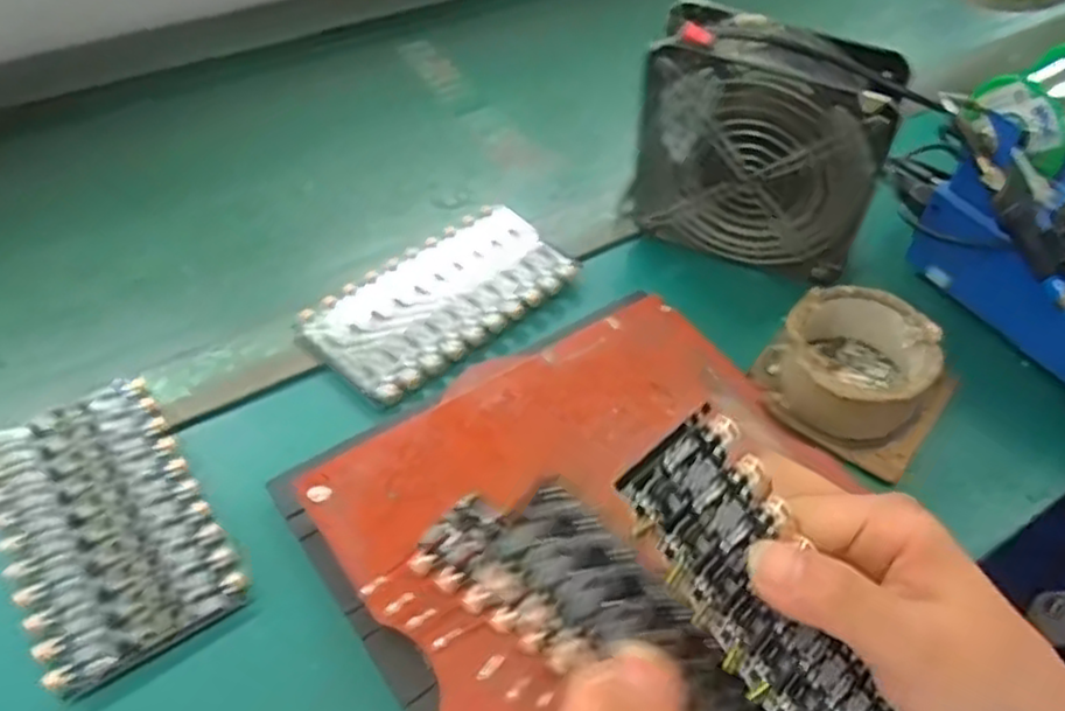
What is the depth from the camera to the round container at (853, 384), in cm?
50.2
